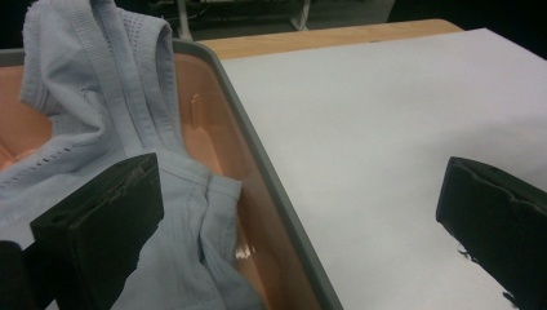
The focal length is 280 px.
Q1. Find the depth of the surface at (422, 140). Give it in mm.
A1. Looks like 315 millimetres.

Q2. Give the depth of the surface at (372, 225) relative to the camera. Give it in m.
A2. The camera is 0.236 metres from the surface at (372, 225).

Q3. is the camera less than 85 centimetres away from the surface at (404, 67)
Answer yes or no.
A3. Yes

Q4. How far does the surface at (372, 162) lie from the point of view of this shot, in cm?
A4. Somewhere near 28.5 centimetres.

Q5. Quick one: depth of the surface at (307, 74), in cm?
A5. About 38.1 centimetres.

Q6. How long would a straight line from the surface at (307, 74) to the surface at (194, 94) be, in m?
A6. Looks like 0.180 metres.

